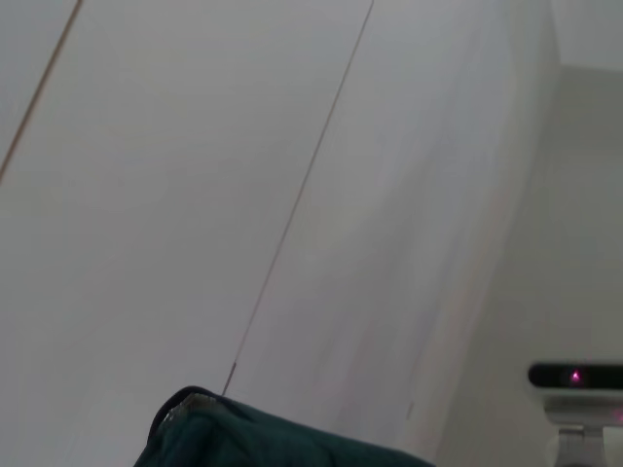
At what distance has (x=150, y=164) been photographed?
54.7 centimetres

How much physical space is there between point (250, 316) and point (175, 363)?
0.126m

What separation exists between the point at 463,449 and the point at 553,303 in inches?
17.21

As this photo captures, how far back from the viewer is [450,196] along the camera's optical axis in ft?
3.962

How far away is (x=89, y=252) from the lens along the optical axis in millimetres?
517

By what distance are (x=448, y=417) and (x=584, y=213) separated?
0.627 metres

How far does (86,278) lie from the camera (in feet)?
1.711

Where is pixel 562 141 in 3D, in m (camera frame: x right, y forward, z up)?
(0.668, 1.558, 0.247)

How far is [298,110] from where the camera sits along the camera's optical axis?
708 mm

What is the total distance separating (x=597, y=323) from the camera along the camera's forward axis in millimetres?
1471

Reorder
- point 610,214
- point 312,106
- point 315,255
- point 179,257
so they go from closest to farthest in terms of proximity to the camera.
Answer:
point 179,257 → point 312,106 → point 315,255 → point 610,214

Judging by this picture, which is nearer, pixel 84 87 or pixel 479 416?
pixel 84 87

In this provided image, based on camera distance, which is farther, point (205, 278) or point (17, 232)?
point (205, 278)

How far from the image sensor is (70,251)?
50.2cm

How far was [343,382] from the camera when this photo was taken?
1.022 m

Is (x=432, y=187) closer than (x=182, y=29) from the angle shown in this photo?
No

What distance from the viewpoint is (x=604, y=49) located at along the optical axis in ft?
5.077

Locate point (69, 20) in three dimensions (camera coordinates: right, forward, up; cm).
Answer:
(-17.6, 44.6, 16.1)

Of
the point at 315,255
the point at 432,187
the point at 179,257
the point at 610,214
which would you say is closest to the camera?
the point at 179,257

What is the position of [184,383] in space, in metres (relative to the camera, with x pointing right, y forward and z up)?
(-0.137, 0.673, -0.167)

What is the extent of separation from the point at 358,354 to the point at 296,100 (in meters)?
0.517

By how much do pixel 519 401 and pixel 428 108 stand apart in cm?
86.5

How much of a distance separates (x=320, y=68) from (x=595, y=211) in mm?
1072
